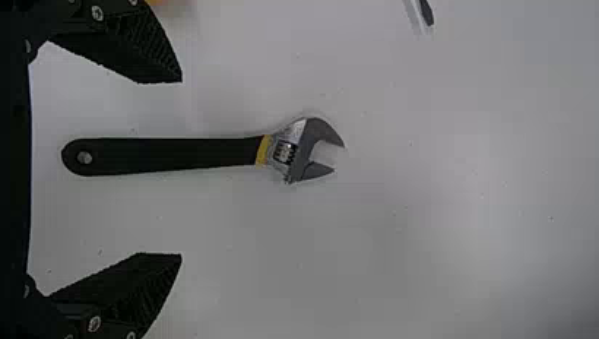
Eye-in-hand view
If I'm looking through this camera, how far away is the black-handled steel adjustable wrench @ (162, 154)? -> roughly 0.215 metres
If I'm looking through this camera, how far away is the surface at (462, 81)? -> roughly 0.272 metres
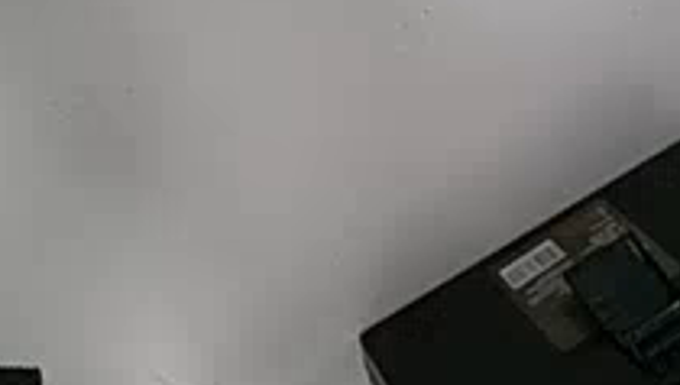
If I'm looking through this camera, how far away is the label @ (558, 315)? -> roughly 0.492 metres
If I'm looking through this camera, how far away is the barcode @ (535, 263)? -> roughly 0.521 metres
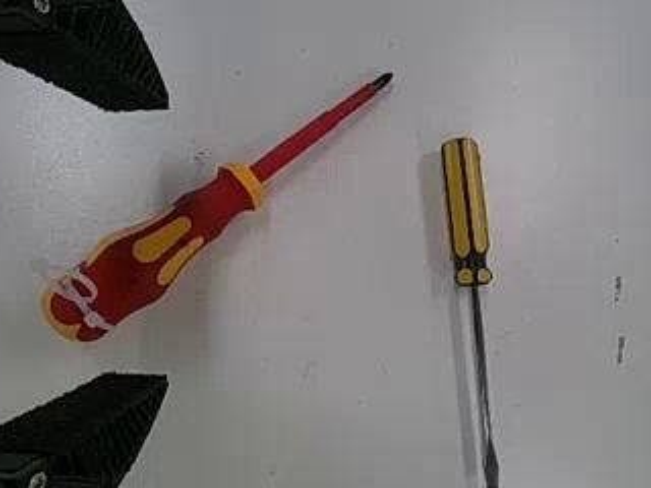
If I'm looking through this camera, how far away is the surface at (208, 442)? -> roughly 0.198 metres
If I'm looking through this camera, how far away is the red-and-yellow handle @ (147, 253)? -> roughly 0.176 metres
